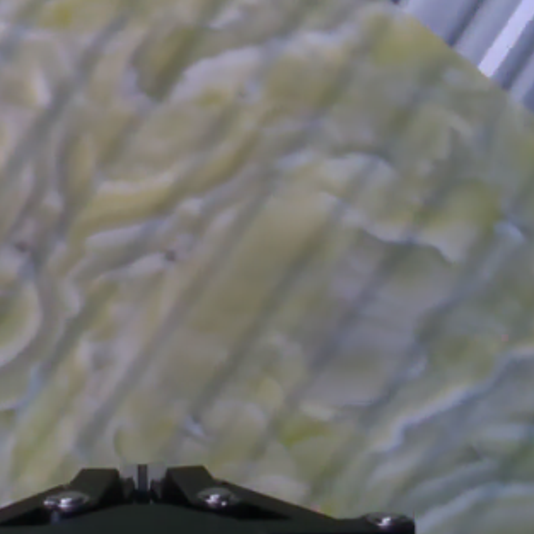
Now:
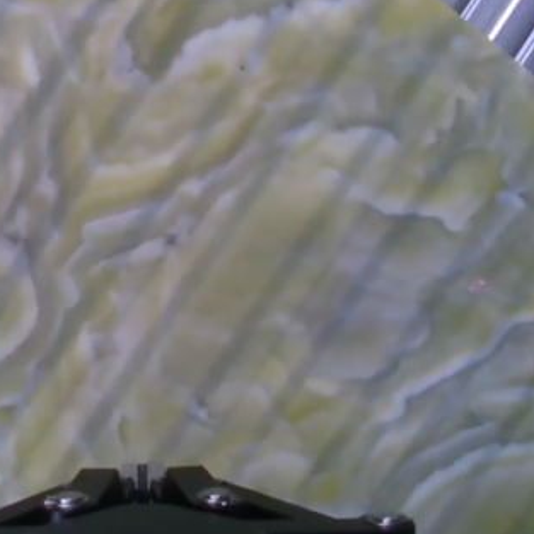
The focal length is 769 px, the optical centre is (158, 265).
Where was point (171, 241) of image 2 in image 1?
[170, 257]
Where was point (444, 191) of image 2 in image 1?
[440, 220]
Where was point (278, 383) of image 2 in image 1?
[272, 401]
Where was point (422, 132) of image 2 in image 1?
[417, 160]
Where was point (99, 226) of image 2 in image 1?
[101, 239]
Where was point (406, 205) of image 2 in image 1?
[403, 232]
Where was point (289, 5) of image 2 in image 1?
[285, 37]
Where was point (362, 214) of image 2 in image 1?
[358, 239]
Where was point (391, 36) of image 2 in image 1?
[388, 70]
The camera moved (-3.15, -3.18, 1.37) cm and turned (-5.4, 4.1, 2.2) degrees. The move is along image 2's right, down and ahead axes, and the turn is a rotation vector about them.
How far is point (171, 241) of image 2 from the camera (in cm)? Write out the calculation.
In image 1: (170, 257)
Lens distortion: small
Corrected for the turn = (170, 257) rotated by (5.4, -4.1, -2.2) degrees = (113, 185)
Parallax in x = 113 - 171 = -58 px
Pixels from centre = 113 - 158 = -45 px
Depth = (focal length · move right - pixels from centre · move ahead) / parallax = (769 · (-3.15) - (-45) · 1.37) / (-58) = (-2422.35 - (-61.65)) / (-58) = -2360.7 / (-58) = 40.7 cm
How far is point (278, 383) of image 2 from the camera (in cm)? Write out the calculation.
In image 1: (272, 401)
Lens distortion: small
Corrected for the turn = (272, 401) rotated by (5.4, -4.1, -2.2) degrees = (219, 323)
Parallax in y = 323 - 383 = -60 px
Pixels from centre = 323 - 265 = 58 px
Depth = (focal length · move down - pixels from centre · move ahead) / parallax = (769 · (-3.18) - 58 · 1.37) / (-60) = (-2445.42 - 79.46) / (-60) = -2524.88 / (-60) = 42.1 cm
